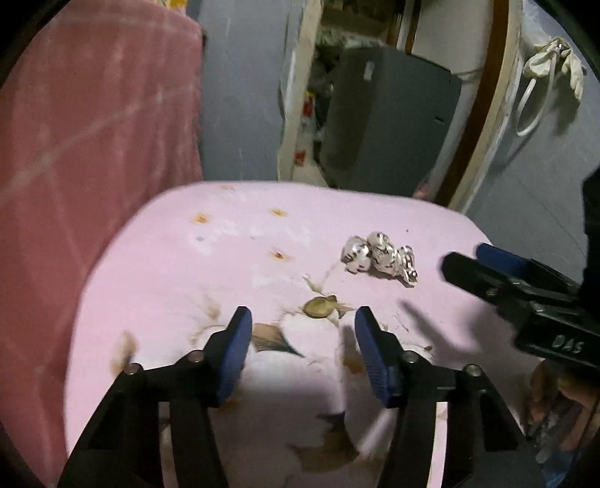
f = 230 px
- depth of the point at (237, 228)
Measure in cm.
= 18.1
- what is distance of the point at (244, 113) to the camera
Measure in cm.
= 47.0
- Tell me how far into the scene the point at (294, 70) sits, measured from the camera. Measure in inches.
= 16.3
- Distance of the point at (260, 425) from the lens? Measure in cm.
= 8.4
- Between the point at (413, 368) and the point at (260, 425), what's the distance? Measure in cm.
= 7.3
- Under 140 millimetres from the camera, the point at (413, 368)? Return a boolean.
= true
